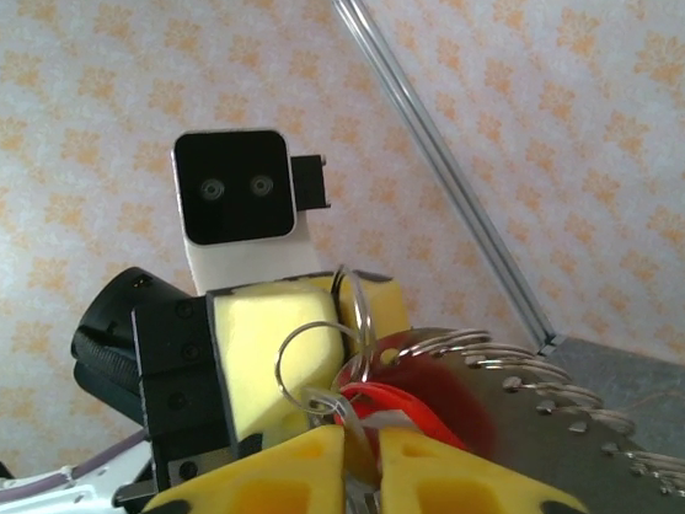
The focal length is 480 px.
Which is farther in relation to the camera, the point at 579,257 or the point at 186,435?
the point at 579,257

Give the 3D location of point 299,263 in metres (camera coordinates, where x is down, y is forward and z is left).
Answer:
(0.003, 0.192, 0.017)

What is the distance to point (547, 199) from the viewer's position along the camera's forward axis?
698 millimetres

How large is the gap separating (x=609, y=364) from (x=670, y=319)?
0.14 meters

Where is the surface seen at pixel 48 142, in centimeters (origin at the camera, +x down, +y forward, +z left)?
(-16.3, 69.9, 41.5)

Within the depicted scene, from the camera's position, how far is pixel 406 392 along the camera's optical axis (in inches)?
3.97

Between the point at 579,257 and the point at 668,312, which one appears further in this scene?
the point at 579,257

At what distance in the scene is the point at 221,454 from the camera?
0.17 m

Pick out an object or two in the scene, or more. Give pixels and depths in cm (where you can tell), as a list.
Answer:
- red key (397,405): 9.7 cm
- keyring (570,401)

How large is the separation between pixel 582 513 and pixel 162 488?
0.14m

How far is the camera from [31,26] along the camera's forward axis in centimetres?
69.0

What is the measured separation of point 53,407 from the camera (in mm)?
708

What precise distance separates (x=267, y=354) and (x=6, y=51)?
2.584 ft

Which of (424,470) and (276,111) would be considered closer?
(424,470)

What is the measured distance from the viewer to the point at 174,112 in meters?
0.74

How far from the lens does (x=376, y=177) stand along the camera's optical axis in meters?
0.83

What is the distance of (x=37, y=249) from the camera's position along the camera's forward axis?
69.9 centimetres

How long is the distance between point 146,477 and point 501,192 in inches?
26.54
